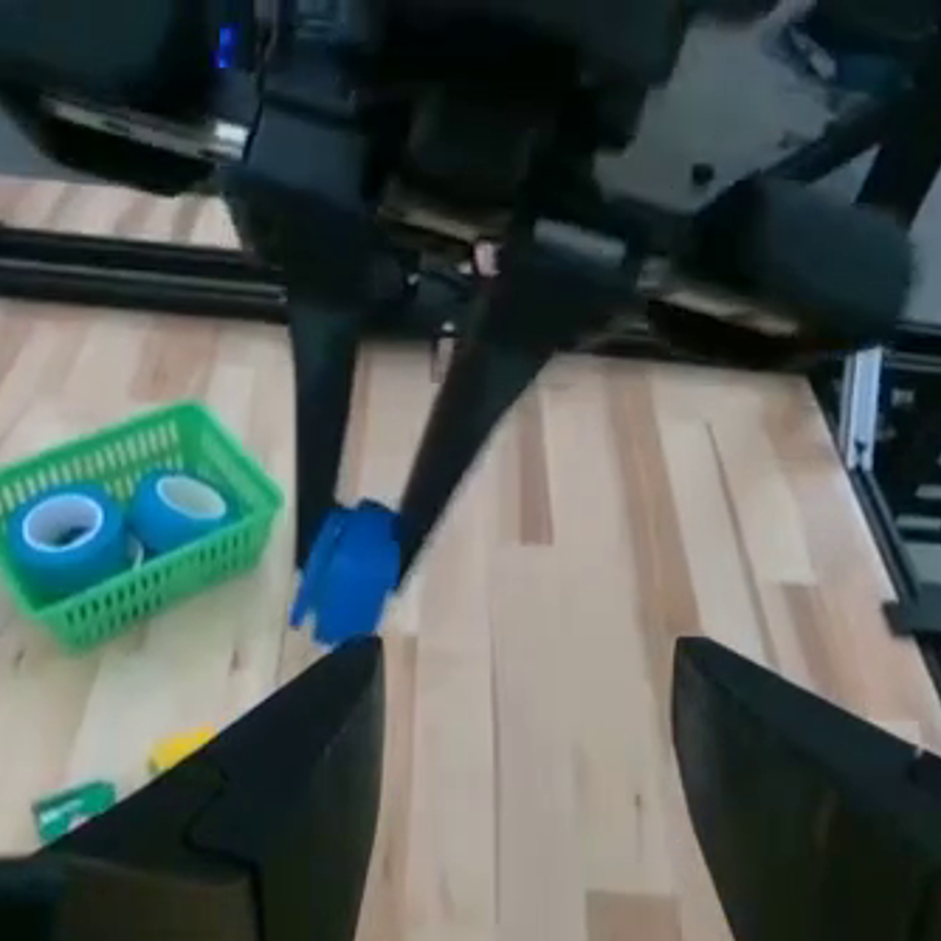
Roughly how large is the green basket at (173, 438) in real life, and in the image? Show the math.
Actual size ≈ 15.0 cm
Edges: (5, 575), (246, 454)
Apparent size = √((246 - 5)² + (575 - 454)²) = 270 px
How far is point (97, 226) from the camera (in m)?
0.79
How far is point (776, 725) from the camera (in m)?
0.08
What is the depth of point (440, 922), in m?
0.43
